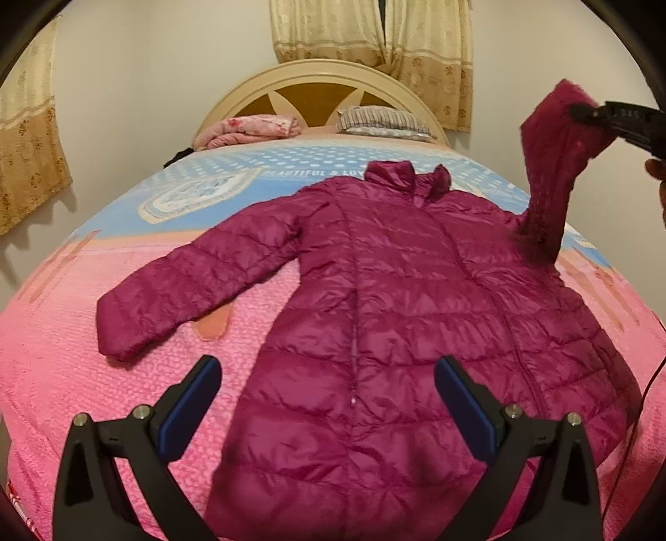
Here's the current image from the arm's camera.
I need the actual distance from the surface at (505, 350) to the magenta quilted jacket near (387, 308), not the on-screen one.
12.4 cm
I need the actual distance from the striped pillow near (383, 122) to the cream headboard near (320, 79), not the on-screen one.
57.3 cm
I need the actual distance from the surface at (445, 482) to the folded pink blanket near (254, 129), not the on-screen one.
147.2 cm
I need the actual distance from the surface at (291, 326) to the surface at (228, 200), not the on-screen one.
40.4 cm
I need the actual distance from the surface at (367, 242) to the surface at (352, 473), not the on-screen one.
24.2 cm
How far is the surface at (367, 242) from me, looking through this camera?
29.9 cm
